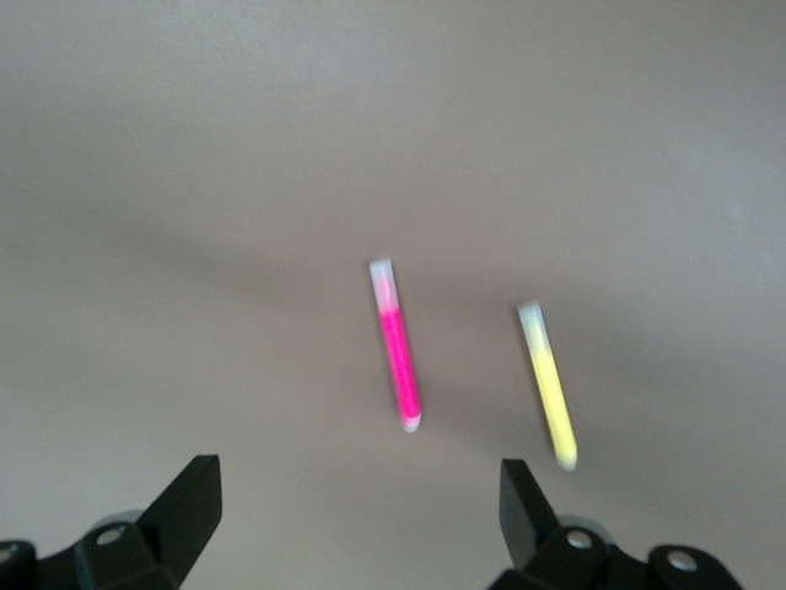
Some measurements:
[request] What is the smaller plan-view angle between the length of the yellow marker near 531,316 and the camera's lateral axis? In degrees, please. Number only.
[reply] 72
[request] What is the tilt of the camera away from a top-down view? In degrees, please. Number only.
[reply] 16
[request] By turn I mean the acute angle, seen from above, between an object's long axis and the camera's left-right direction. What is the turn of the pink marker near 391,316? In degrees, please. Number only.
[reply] 79
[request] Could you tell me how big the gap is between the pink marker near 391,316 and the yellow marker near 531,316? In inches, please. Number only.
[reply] 3.2
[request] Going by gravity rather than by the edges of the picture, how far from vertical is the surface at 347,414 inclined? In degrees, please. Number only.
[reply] 90
